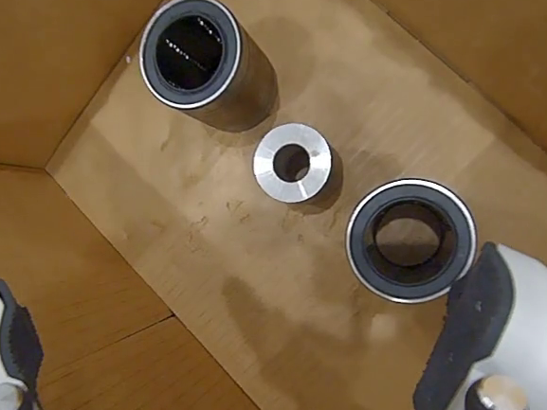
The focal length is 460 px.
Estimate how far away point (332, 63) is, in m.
0.25
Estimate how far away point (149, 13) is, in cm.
28.0
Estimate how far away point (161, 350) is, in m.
0.26
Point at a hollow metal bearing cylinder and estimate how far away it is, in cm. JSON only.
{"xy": [198, 60], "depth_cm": 23.1}
